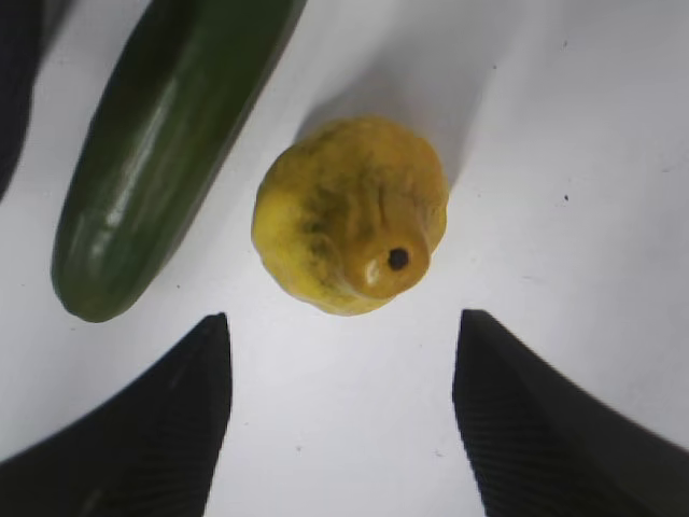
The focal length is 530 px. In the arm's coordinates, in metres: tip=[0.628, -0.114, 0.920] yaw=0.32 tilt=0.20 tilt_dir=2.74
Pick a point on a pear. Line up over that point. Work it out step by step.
Pear: pixel (350, 215)
Where the gripper would land: (357, 293)
Gap right in the image ≈ -0.004 m
Gap up in the image ≈ 0.020 m
Image right, in the arm's axes = (cos(yaw), sin(yaw)) = (cos(0.32), sin(0.32)) = (0.949, 0.315)
Image up, in the arm's axes = (-sin(yaw), cos(yaw)) = (-0.315, 0.949)
Move = gap right * image right + gap up * image up = -0.004 * (0.949, 0.315) + 0.020 * (-0.315, 0.949) = (-0.010, 0.018) m
Target = tip + move = (0.628, -0.114) + (-0.010, 0.018) = (0.618, -0.096) m
Length of the move = sqrt((-0.010)^2 + 0.018^2) = 0.021 m
Lined up already (within 0.02 m)? 0.021 >= 0.02, so no
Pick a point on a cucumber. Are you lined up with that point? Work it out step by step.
Cucumber: pixel (162, 151)
Where the gripper would land: (357, 293)
Gap right in the image ≈ -0.078 m
Gap up in the image ≈ 0.033 m
Image right, in the arm's axes = (cos(yaw), sin(yaw)) = (cos(0.32), sin(0.32)) = (0.949, 0.315)
Image up, in the arm's axes = (-sin(yaw), cos(yaw)) = (-0.315, 0.949)
Move = gap right * image right + gap up * image up = -0.078 * (0.949, 0.315) + 0.033 * (-0.315, 0.949) = (-0.084, 0.007) m
Target = tip + move = (0.628, -0.114) + (-0.084, 0.007) = (0.544, -0.107) m
Length of the move = sqrt((-0.084)^2 + 0.007^2) = 0.084 m
Lined up (within 0.02 m)? 0.084 >= 0.02, so no
